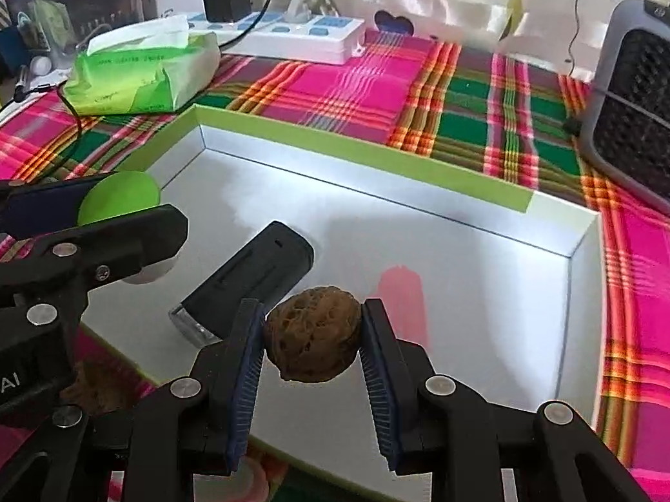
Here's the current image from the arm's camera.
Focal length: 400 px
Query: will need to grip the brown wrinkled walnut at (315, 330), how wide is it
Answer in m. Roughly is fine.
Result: 0.03 m
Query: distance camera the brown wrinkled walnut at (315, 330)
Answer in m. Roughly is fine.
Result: 0.10 m
